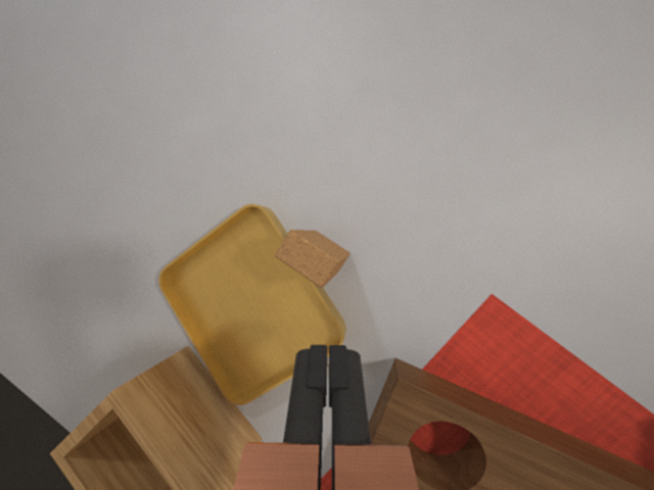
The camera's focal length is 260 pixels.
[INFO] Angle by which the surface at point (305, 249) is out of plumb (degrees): 89
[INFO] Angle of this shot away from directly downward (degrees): 12
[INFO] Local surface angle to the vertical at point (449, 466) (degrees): 0
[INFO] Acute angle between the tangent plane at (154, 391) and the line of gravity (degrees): 0
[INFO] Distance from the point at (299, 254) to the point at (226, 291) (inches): 4
